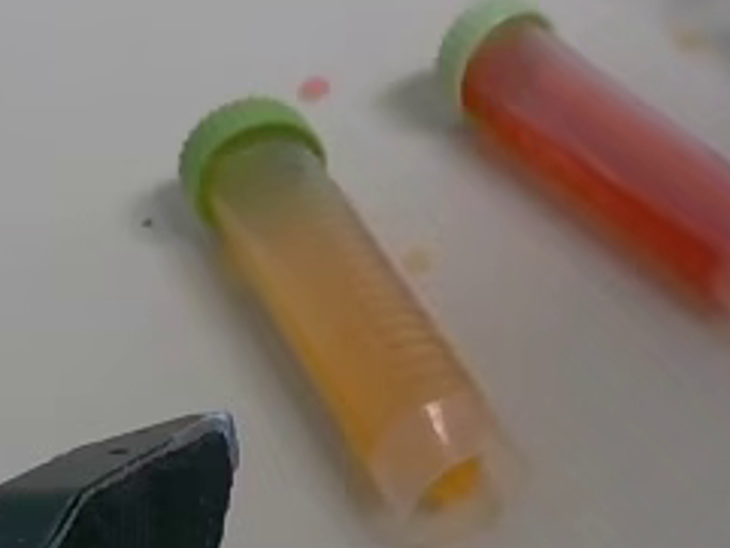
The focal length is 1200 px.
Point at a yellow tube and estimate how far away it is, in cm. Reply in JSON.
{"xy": [401, 395], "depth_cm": 22.7}
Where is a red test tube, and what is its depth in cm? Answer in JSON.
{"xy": [655, 189], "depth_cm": 26.6}
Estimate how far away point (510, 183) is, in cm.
29.1
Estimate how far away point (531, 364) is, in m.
0.252
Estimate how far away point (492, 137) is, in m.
0.300
